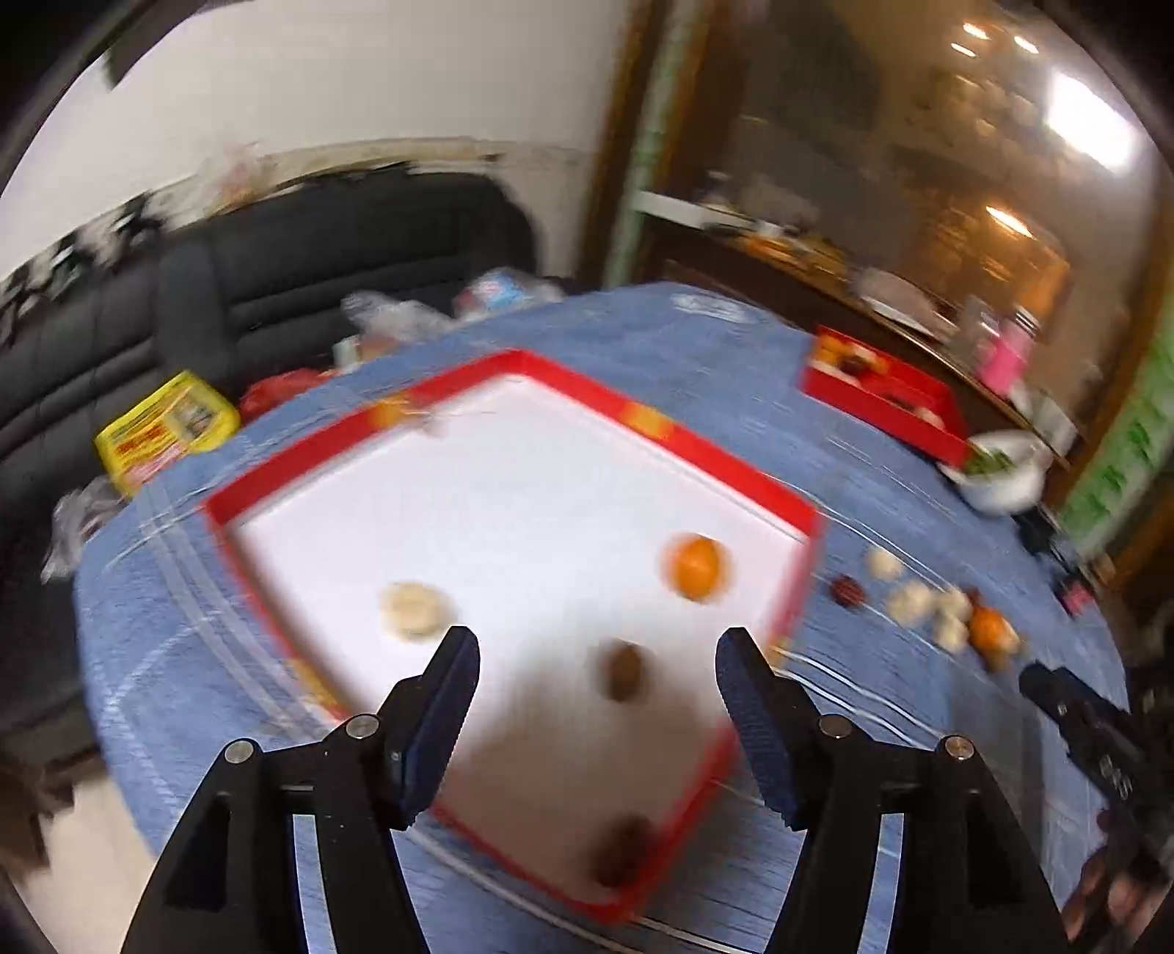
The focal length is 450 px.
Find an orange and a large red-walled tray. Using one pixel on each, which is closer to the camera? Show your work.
Orange: pixel (695, 558), depth ≈ 21.7 cm
Large red-walled tray: pixel (536, 494), depth ≈ 26.2 cm
Depths: 21.7 < 26.2
Closer to the camera: orange
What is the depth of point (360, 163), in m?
0.81
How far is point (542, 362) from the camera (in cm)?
33.6
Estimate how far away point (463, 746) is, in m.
0.16
